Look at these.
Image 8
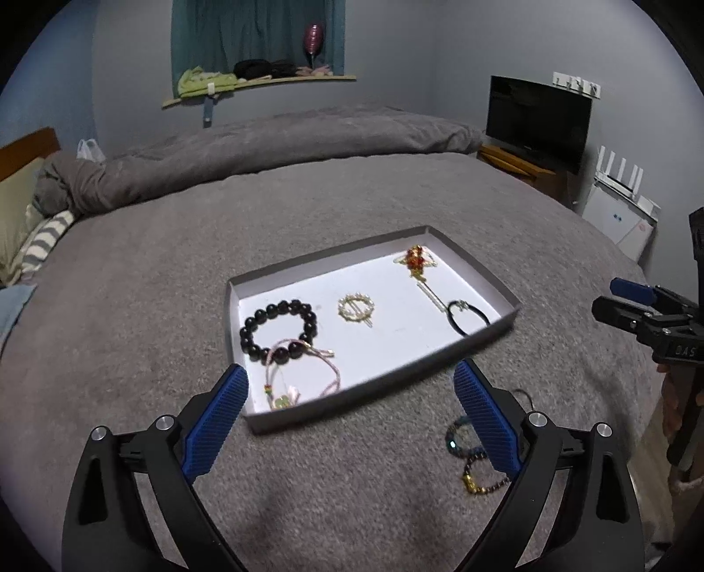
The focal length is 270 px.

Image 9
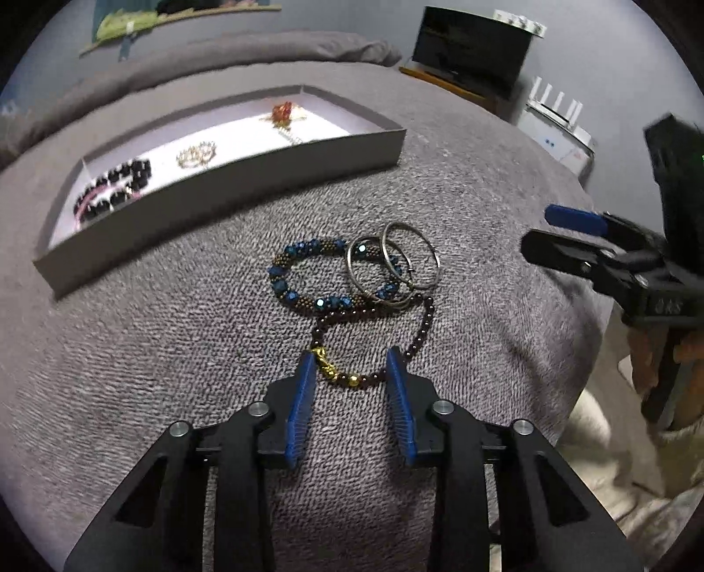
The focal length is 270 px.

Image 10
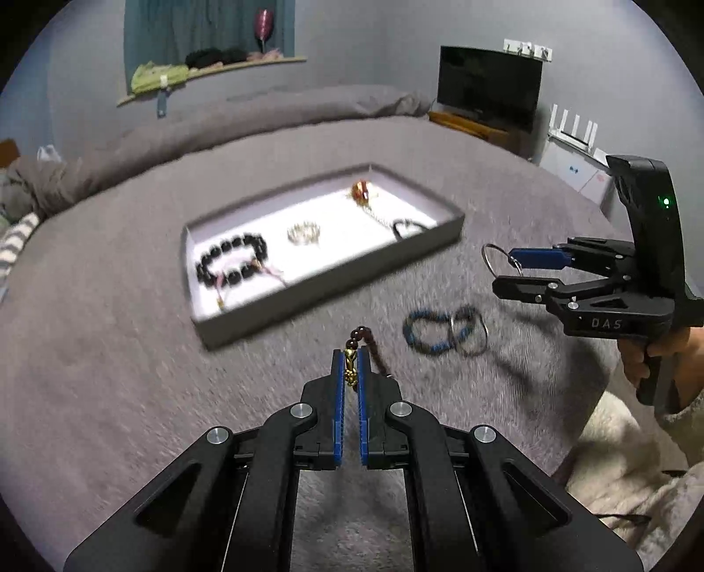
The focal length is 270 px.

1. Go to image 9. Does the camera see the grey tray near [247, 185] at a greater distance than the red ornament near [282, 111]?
No.
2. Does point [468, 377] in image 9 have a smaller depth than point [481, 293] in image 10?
Yes.
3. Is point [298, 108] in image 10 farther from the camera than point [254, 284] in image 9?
Yes.
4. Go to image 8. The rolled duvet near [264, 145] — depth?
69.2 centimeters.
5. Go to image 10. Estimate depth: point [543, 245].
31.2 centimeters.
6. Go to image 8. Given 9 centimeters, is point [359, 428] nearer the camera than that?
No.
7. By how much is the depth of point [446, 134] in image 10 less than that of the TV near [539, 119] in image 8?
28.0 centimeters.
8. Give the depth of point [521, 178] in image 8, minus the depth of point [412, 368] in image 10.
90.5 centimeters.
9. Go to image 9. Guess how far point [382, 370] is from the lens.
12.8 centimeters.
